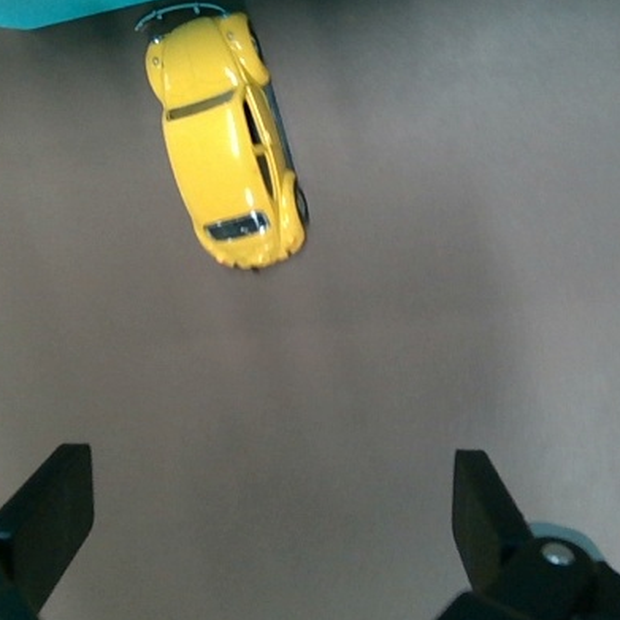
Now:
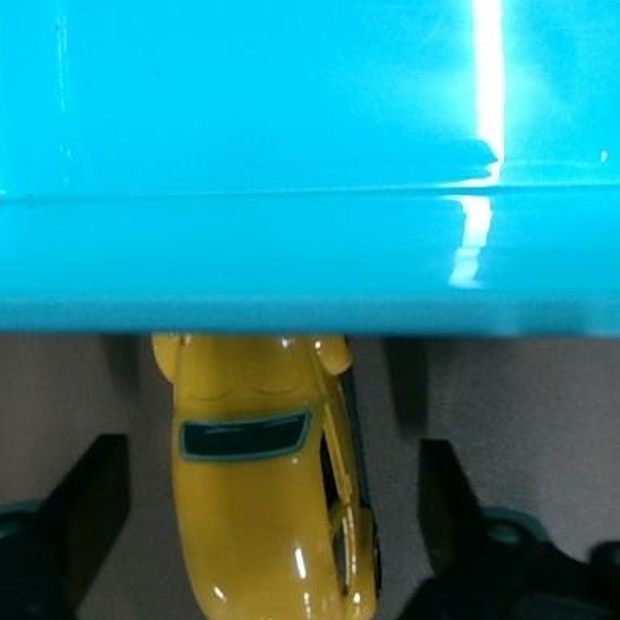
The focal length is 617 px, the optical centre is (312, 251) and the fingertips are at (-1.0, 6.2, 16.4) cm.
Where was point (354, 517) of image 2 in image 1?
[275, 161]
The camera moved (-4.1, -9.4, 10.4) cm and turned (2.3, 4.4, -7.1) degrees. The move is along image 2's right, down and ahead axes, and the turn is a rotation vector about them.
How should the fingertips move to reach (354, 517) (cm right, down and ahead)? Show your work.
Same point in image 1: (275, 161)
Lens distortion: small
Corrected for the turn = (275, 161) rotated by (-2.3, -4.4, 7.1) degrees = (238, 179)
Disparity in y = 179 − 517 = -338 px
Pixels from centre = 179 − 251 = -72 px
Depth = (focal length × move down − pixels from centre × move ahead) / disparity = (617 × (-9.4) − (-72) × 10.4) / (-338) = (-5799.8 − (-748.8)) / (-338) = -5051 / (-338) = 14.9 cm
Right of the camera = (x − centre x) × depth / focal length = (354 − 312) × 14.9 / 617 = 1.0 cm
Down from the camera = (y − centre y) × depth / focal length = (517 − 251) × 14.9 / 617 = 6.4 cm
Offset = (right, down, depth) − fingertips = (1.0, 6.4, 14.9) − (-1.0, 6.2, 16.4) = (2.0, 0.2, -1.5) cm
Would the fingertips close on that exact spot? maybe
